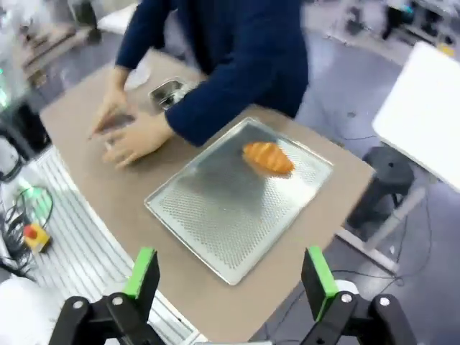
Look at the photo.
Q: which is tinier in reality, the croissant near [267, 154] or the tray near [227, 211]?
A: The croissant
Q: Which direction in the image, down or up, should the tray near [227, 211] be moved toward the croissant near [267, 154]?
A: Up
